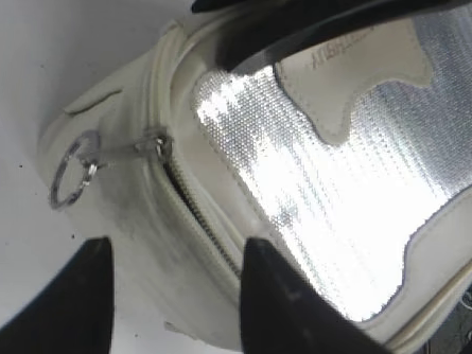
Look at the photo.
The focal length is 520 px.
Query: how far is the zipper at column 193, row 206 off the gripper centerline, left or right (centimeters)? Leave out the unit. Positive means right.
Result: 0.5
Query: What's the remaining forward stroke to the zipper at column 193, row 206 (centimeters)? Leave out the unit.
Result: 4.5
